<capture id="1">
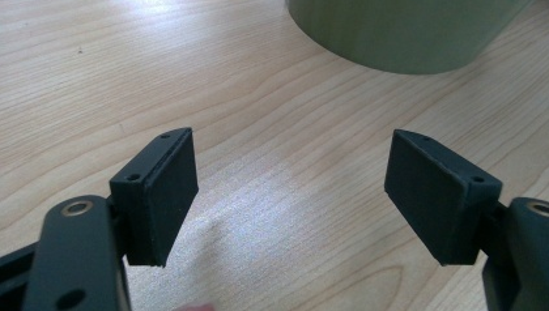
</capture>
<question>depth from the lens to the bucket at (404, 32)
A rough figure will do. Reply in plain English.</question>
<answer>About 16 cm from the camera.</answer>
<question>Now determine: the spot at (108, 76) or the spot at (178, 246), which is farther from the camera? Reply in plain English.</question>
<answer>The spot at (108, 76), I'd say.</answer>
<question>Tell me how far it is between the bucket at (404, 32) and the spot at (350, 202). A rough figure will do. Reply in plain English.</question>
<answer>Roughly 10 cm in a straight line.</answer>
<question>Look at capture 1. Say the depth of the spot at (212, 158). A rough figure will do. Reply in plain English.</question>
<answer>15 cm or so.</answer>
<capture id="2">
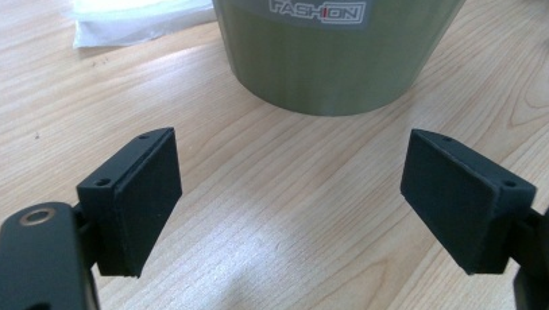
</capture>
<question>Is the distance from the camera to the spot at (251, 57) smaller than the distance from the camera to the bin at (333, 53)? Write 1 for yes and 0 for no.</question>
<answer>0</answer>
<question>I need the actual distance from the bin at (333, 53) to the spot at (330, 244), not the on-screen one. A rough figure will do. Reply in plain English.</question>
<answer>Close to 10 cm.</answer>
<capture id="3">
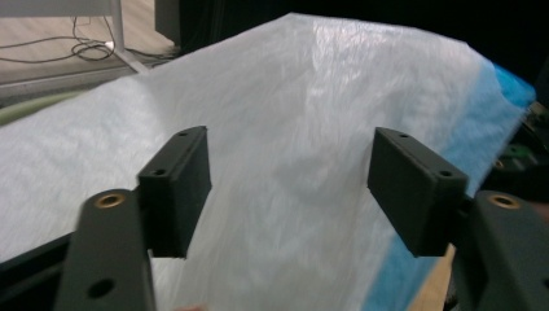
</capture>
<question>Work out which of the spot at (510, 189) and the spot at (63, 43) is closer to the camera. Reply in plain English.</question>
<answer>The spot at (510, 189) is nearer the lens.</answer>
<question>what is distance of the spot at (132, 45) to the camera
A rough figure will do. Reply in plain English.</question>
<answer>It's about 202 cm away.</answer>
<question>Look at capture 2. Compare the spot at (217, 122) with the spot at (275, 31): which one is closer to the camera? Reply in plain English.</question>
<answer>The spot at (275, 31) sits closer.</answer>
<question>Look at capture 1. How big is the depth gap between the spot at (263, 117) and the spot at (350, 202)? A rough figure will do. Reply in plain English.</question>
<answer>Around 2 cm, I think.</answer>
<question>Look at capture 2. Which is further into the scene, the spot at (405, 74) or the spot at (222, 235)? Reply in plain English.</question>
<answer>The spot at (405, 74) is the farther one.</answer>
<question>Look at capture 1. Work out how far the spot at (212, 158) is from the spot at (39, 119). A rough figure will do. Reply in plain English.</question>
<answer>That's roughly 10 cm.</answer>
